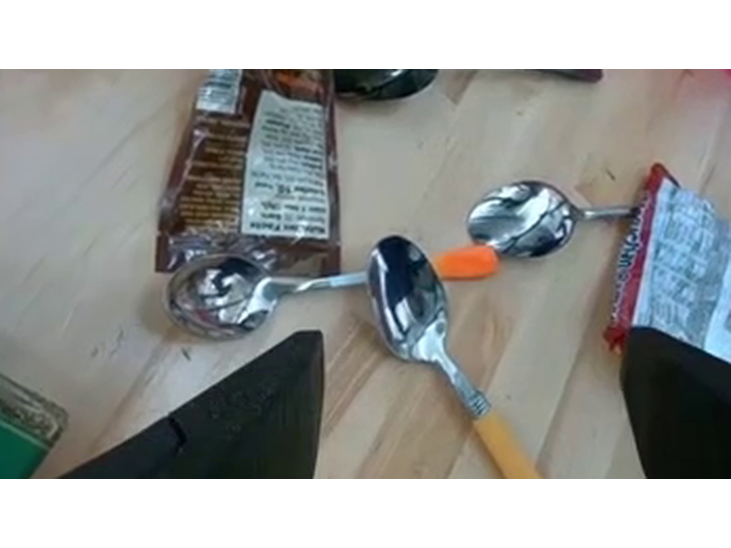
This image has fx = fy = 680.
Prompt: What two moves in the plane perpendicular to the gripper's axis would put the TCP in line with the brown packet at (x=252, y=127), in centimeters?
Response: left: 8.0 centimetres, then up: 0.1 centimetres

